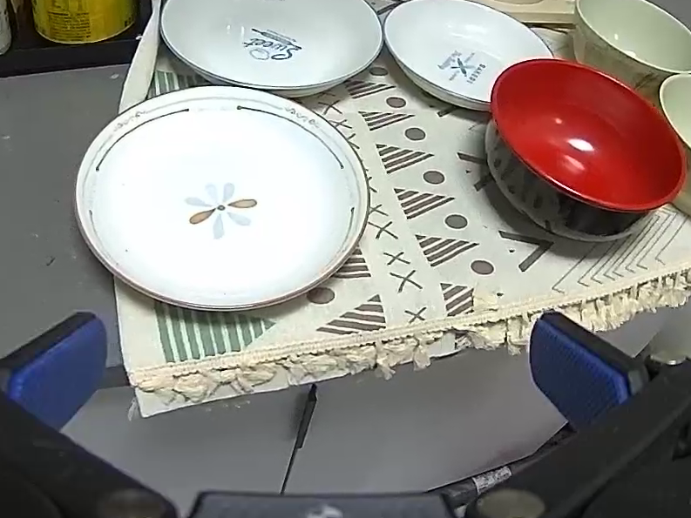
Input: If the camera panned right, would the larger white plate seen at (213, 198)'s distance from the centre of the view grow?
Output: Yes.
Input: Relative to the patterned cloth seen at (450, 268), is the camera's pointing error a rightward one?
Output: No.
